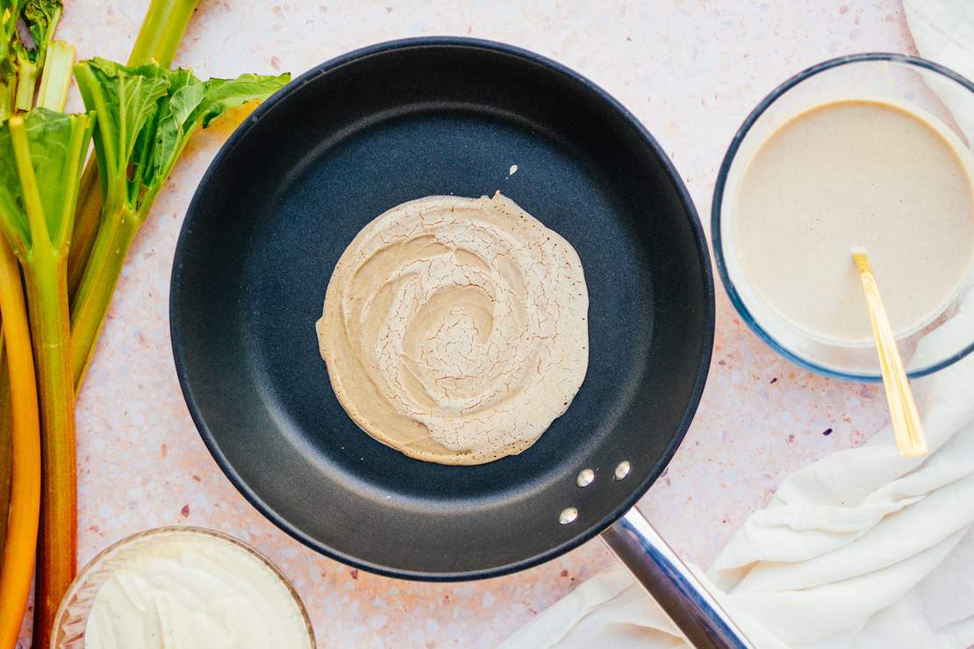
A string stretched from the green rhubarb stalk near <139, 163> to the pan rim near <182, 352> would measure 0.10 meters.
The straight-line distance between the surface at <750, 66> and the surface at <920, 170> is 0.11 meters.
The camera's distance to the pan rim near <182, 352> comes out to 0.60 meters.
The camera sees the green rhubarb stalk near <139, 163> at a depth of 0.62 meters.
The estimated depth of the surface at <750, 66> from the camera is 0.65 meters.
